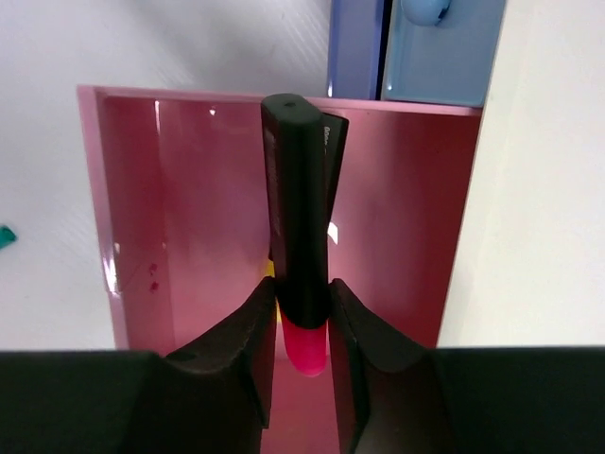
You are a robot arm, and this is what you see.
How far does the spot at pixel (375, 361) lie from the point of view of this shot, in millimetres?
68 mm
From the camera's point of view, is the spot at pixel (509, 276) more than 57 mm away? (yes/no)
yes
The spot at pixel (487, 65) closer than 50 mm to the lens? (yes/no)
no
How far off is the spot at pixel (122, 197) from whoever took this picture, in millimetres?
115 mm
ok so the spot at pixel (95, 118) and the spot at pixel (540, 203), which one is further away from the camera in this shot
the spot at pixel (540, 203)
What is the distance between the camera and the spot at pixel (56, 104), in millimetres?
219 mm
